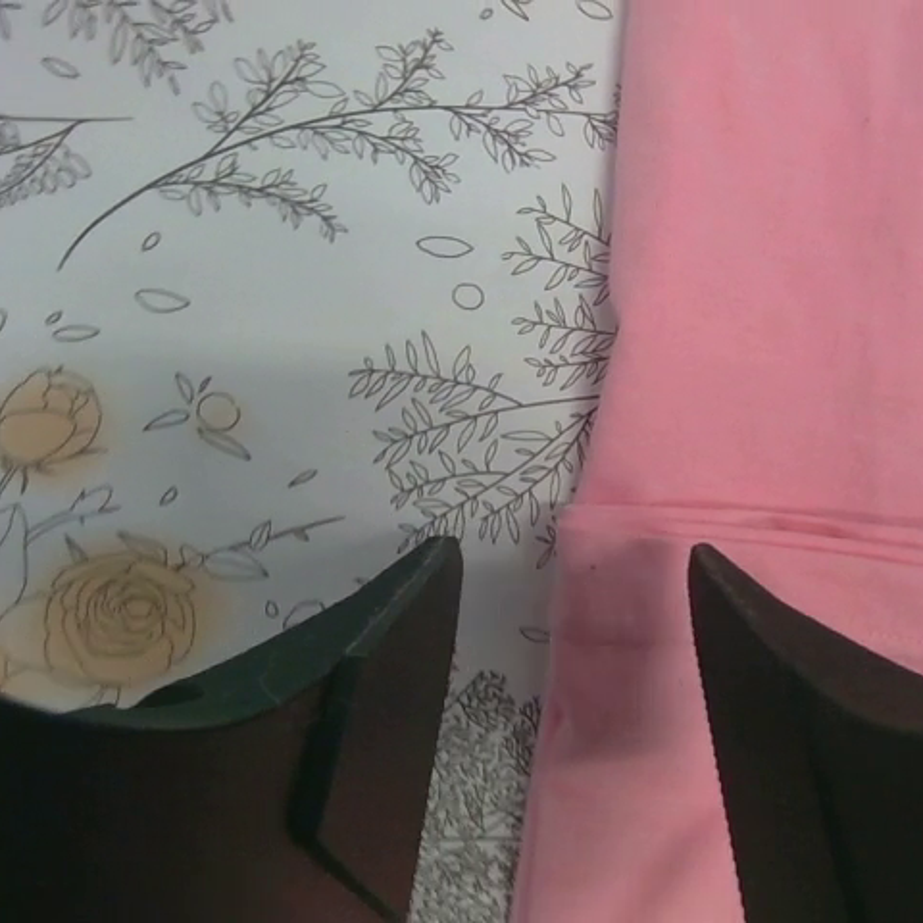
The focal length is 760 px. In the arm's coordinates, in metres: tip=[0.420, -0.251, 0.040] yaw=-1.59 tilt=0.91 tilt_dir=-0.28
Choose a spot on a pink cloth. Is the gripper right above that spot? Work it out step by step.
Pink cloth: pixel (908, 375)
Spot straight below the gripper: (547, 551)
Offset right in the image ≈ 0.087 m
Offset up in the image ≈ 0.041 m
Image right, in the arm's axes = (cos(yaw), sin(yaw)) = (cos(-1.59), sin(-1.59)) = (-0.019, -1.000)
Image up, in the arm's axes = (-sin(yaw), cos(yaw)) = (1.000, -0.019)
Move = offset right · image right + offset up · image up = 0.087 · (-0.019, -1.000) + 0.041 · (1.000, -0.019) = (0.039, -0.088) m
Goal = tip + move = (0.420, -0.251) + (0.039, -0.088) = (0.459, -0.339) m
Length of the move = √(0.039² + (-0.088)²) = 0.096 m
Lined up (within 0.02 m)? 0.096 ≥ 0.02, so no
